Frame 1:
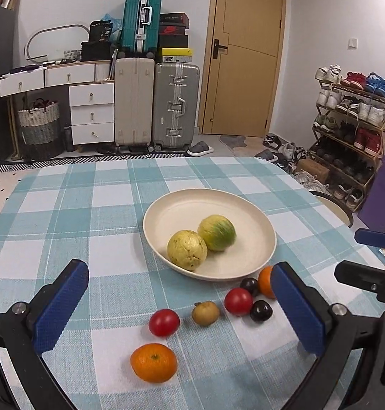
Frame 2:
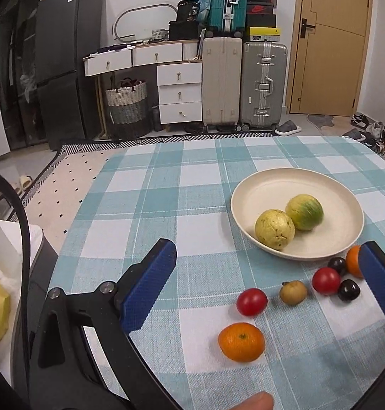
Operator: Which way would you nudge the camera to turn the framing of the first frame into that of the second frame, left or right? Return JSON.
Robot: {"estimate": "left"}
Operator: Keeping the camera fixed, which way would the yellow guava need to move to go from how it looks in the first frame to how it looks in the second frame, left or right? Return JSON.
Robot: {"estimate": "right"}
